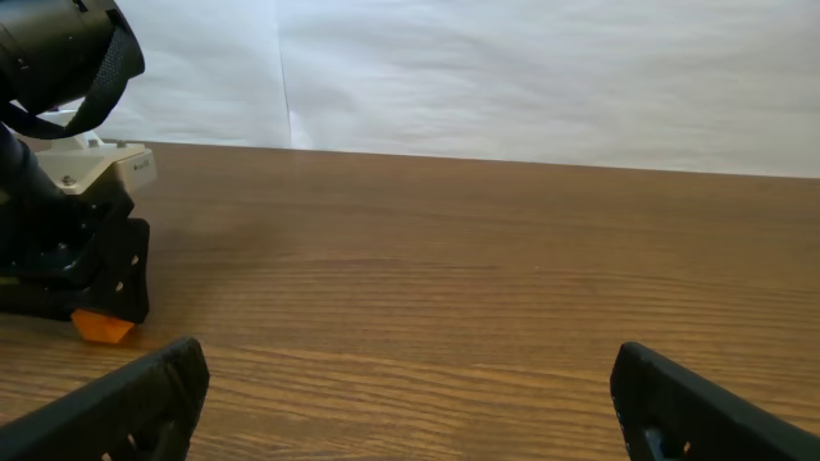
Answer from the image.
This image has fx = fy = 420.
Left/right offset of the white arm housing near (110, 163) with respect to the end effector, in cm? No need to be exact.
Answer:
left 20 cm
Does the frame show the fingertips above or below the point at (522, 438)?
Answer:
above
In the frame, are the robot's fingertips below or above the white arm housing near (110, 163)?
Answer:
below
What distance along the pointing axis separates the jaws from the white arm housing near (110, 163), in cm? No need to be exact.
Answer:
about 19 cm
